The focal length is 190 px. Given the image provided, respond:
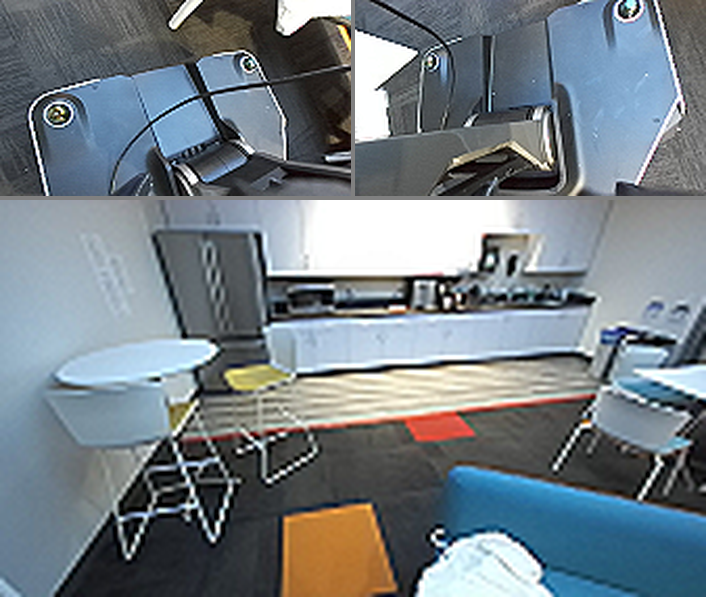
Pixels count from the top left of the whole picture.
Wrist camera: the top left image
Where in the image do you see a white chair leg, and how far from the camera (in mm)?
(184, 13), 756 mm

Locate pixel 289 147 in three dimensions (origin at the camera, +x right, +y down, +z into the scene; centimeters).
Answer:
(63.1, 23.9, 101.1)

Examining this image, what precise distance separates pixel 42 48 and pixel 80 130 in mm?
407

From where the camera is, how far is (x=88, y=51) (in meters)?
0.69

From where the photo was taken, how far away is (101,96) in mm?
434

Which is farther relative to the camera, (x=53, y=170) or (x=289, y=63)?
(x=289, y=63)

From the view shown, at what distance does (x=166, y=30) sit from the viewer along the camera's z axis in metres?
0.82

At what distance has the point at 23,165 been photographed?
1.868 feet

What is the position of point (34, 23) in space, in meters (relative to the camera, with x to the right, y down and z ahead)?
(-0.467, -0.268, 0.627)

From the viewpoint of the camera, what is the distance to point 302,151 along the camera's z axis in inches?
41.20

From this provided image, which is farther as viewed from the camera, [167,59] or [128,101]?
[167,59]

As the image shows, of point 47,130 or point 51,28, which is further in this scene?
point 51,28

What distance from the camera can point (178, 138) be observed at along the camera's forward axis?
1.573ft

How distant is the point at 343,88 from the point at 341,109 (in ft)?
0.55

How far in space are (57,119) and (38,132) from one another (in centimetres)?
4.1

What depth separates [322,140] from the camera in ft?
3.72

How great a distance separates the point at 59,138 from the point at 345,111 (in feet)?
5.57

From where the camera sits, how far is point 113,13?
74.1 centimetres
